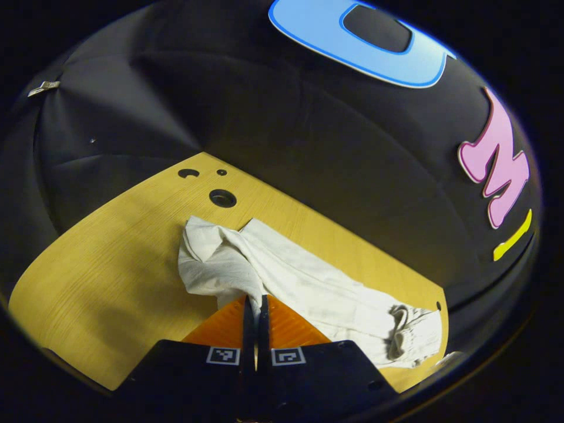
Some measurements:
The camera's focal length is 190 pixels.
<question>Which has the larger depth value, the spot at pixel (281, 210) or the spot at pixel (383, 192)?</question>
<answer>The spot at pixel (281, 210)</answer>
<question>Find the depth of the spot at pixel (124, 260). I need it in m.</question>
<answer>Roughly 0.166 meters</answer>
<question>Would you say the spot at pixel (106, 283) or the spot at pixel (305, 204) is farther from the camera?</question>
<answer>The spot at pixel (305, 204)</answer>
